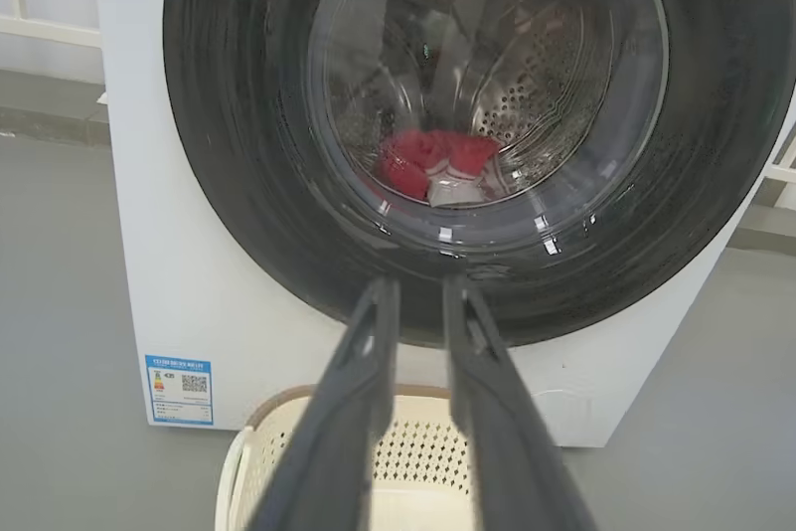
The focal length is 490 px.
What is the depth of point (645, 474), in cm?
64.0
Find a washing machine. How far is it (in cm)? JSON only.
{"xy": [543, 125], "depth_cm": 49.5}
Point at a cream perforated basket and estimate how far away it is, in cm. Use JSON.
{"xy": [423, 501], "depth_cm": 54.4}
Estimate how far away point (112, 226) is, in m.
0.815
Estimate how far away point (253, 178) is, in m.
0.376
